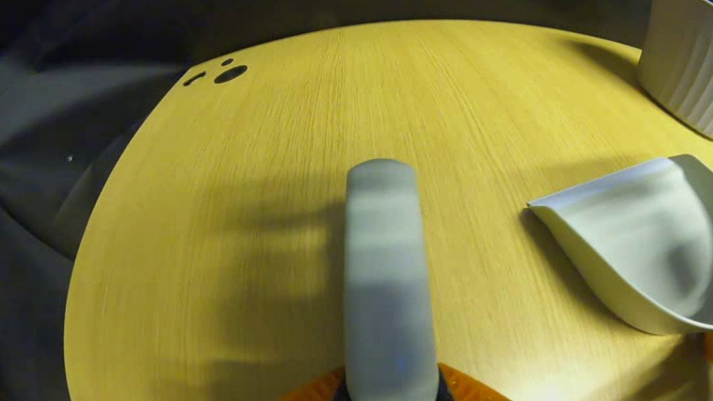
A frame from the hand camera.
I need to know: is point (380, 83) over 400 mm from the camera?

No

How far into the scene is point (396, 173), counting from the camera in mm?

151

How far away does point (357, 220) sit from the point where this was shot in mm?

138

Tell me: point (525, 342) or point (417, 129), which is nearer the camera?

point (525, 342)

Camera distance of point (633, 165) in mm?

189

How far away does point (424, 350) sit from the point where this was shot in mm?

100

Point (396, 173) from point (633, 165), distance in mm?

237

